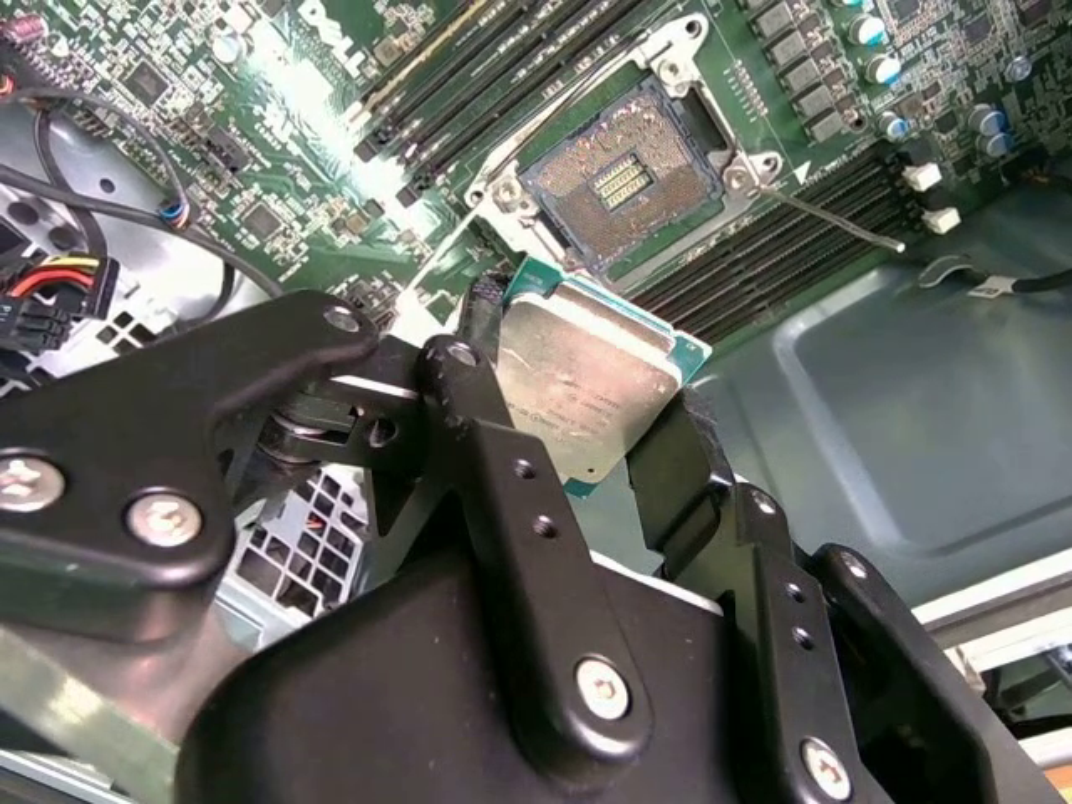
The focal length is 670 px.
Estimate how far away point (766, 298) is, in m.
0.27
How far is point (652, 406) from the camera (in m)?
0.15
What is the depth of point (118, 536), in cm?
6.0
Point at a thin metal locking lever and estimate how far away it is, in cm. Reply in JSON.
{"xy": [829, 216], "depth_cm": 21.4}
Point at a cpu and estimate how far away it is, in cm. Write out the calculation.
Position in the image: (587, 382)
Endpoints: (503, 298), (649, 426)
Apparent span = √((649 − 503)² + (426 − 298)²) = 194 px
True span ≈ 4.5 cm
Distance = focal length × true span ÷ apparent span = 670 × 4.5 ÷ 194 = 15.5 cm
